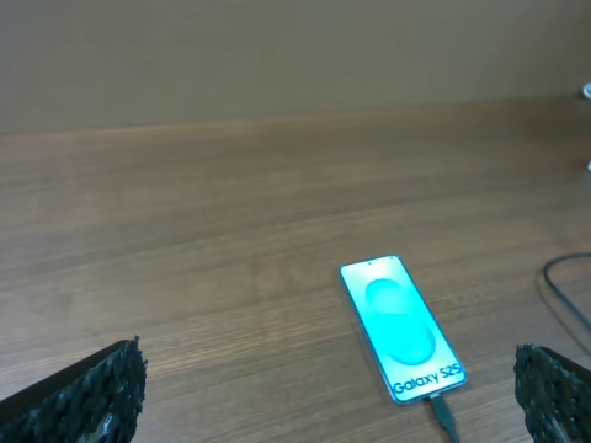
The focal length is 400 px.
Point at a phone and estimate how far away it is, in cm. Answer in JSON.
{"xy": [420, 367], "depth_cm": 34.3}
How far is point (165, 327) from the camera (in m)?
0.35
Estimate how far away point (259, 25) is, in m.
0.53
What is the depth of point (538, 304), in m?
0.42
